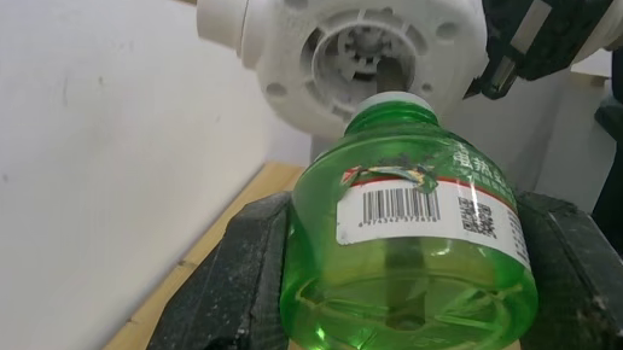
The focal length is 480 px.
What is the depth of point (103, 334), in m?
0.33
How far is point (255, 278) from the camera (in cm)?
6.5
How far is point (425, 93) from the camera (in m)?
0.12
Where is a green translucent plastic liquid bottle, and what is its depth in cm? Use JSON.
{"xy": [407, 276], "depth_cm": 6.4}
